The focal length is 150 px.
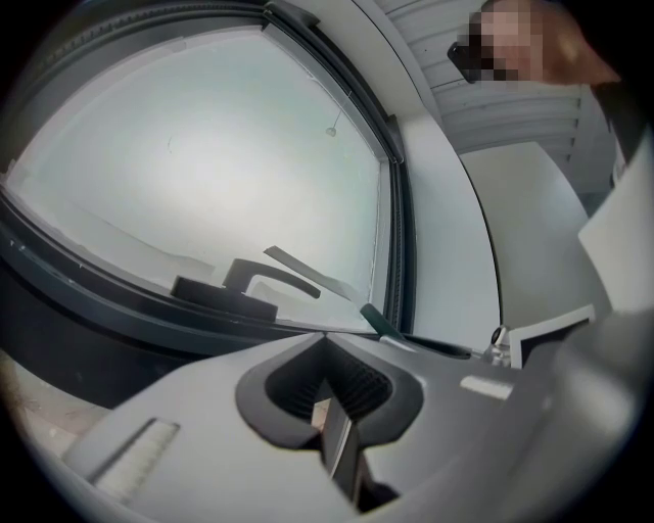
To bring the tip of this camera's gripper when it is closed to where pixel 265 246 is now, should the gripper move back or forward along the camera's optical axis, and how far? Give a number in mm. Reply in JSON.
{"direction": "forward", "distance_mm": 100}

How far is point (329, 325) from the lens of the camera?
0.293 metres

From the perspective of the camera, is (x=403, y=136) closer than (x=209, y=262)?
No

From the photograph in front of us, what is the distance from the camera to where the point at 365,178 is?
49.6 cm

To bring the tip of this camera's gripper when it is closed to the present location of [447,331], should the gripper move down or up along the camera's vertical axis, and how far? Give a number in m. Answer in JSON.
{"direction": "down", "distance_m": 0.139}

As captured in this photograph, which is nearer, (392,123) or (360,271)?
(360,271)

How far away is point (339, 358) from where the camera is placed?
8.6 centimetres

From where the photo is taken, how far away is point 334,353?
0.091 meters

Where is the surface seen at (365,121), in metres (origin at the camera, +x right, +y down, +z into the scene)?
(0.152, -0.537, 0.465)

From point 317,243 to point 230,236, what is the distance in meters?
0.156

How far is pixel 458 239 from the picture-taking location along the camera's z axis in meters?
0.394

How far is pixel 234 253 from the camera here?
0.579ft

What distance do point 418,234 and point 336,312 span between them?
1.344 feet

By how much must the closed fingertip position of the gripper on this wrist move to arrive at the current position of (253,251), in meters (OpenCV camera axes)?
(-0.104, -0.065, 0.086)

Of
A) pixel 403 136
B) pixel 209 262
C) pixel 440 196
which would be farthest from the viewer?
pixel 403 136

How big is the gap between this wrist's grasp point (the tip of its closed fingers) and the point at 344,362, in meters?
0.030

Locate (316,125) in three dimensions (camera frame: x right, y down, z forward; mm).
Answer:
(-25, -353, 327)

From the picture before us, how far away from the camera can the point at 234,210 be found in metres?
0.180

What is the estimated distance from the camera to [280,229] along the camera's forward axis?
0.763ft

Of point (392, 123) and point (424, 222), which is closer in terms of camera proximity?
point (424, 222)

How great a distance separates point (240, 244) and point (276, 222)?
0.220 ft

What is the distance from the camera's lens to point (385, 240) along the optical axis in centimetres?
47.5

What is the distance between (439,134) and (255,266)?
1027mm

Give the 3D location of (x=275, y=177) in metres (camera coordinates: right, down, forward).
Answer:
(-0.083, -0.138, 0.231)

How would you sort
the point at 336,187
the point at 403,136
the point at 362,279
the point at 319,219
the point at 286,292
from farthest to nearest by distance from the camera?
1. the point at 403,136
2. the point at 362,279
3. the point at 336,187
4. the point at 319,219
5. the point at 286,292

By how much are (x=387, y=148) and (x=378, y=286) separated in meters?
0.568

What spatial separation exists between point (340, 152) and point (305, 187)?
0.744 ft
